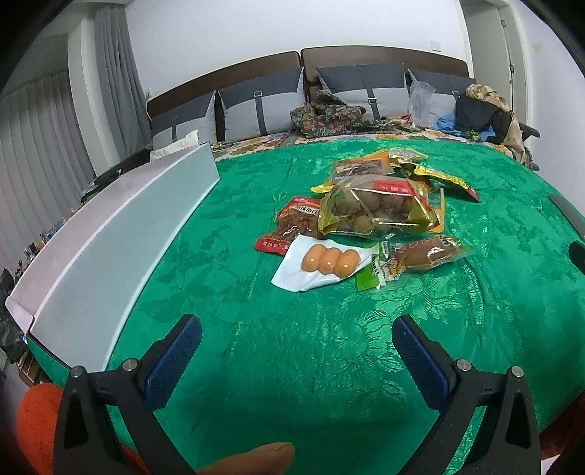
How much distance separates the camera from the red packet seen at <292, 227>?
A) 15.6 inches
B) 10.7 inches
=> B)
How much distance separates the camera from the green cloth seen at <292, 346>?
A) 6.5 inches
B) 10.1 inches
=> A)
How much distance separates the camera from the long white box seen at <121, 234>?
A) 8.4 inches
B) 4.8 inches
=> A)
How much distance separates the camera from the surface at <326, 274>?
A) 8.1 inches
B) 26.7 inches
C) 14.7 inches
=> A)
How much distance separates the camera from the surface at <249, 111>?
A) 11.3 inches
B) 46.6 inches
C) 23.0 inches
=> B)
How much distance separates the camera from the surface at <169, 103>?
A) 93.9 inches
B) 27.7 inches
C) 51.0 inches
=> C)
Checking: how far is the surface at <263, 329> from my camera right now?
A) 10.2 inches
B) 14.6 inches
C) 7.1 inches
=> C)
